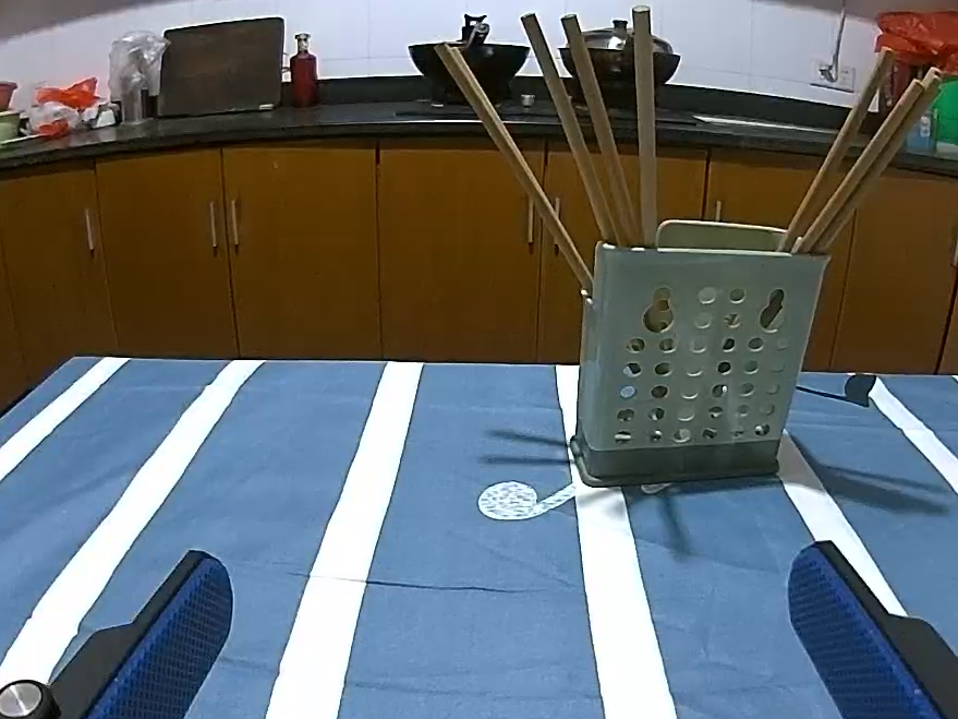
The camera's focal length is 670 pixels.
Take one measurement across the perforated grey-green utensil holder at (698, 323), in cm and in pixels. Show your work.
Physical size ≈ 15.8 cm
Edges: (686, 479), (711, 222)
Size in pixels = √((711 - 686)² + (479 - 222)²) = 258 px
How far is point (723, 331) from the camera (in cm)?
36.0
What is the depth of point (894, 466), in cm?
41.4
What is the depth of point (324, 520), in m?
0.348
